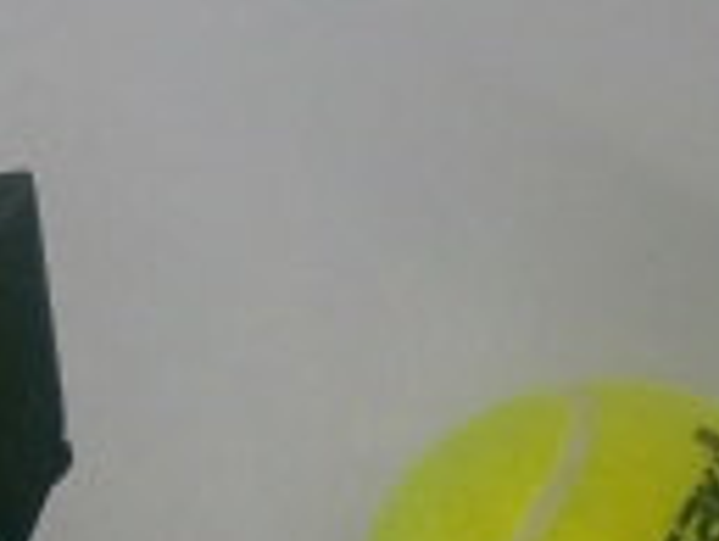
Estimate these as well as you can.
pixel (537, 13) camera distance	24 centimeters
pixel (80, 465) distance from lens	22 centimeters
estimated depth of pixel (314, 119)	24 centimeters
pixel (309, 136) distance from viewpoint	24 centimeters
